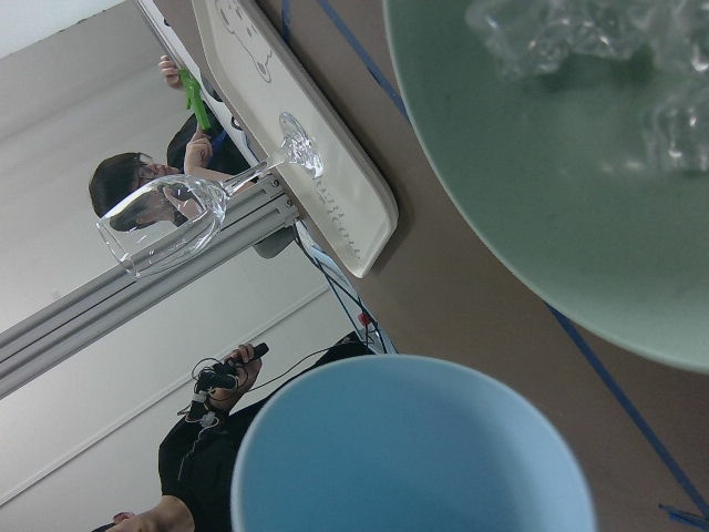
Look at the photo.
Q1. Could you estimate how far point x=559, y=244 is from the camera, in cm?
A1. approximately 17 cm

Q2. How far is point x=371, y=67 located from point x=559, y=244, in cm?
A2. approximately 18 cm

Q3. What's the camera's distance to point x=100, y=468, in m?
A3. approximately 2.29 m

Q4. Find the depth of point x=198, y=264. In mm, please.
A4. approximately 644 mm

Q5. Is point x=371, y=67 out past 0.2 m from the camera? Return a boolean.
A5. true

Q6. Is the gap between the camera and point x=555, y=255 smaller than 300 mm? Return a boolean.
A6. true

